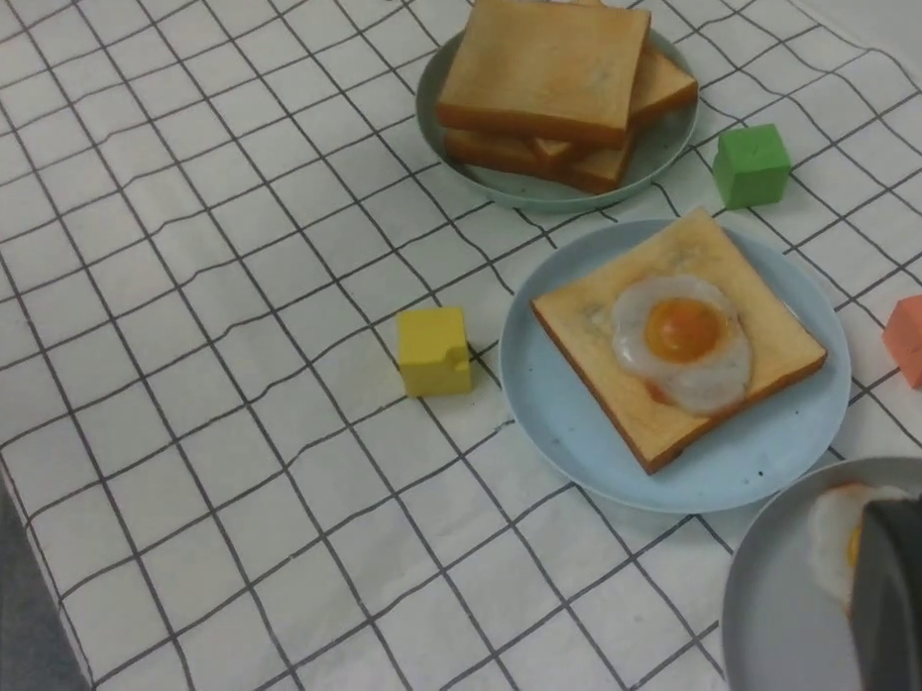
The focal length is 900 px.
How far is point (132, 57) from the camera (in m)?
0.651
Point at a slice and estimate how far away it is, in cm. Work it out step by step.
Location: (691, 248)
Opposite edges: (589, 389), (762, 280)
Size in pixels = sqrt((762 - 589)^2 + (389 - 280)^2) = 204 px
Real size: about 11.5 cm
Depth = focal length * real size / size in pixels = 900 * 11.5 / 204 = 50.7 cm
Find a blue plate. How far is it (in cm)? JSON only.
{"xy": [766, 444], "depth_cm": 47.0}
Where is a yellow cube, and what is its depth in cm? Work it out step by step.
Location: (431, 327)
Opposite edges: (429, 309), (437, 394)
Size in pixels = sqrt((437 - 429)^2 + (394 - 309)^2) = 85 px
Real size: about 4.6 cm
Depth = focal length * real size / size in pixels = 900 * 4.6 / 85 = 48.7 cm
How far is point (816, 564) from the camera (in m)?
0.429
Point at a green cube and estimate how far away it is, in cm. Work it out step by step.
Location: (753, 164)
Opposite edges: (712, 173), (789, 160)
Size in pixels = sqrt((789 - 712)^2 + (173 - 160)^2) = 78 px
Real size: about 4.7 cm
Depth = focal length * real size / size in pixels = 900 * 4.7 / 78 = 54.2 cm
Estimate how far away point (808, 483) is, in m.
0.440
